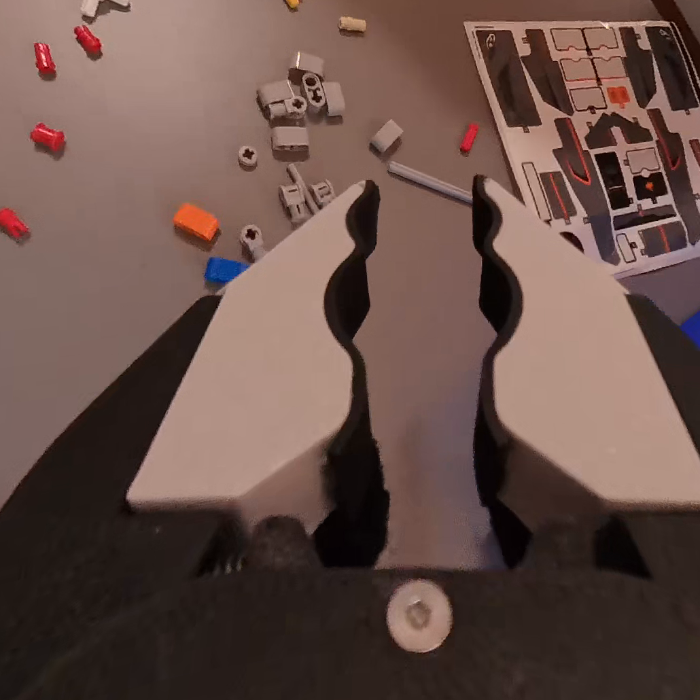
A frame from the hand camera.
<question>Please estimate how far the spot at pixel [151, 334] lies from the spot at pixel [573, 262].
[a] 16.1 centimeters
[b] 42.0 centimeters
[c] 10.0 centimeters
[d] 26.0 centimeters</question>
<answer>[a]</answer>
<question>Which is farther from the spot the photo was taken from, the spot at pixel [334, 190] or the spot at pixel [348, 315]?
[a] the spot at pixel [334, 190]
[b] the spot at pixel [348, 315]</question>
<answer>[a]</answer>
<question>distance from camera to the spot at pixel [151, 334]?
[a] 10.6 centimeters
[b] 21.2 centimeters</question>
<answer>[b]</answer>
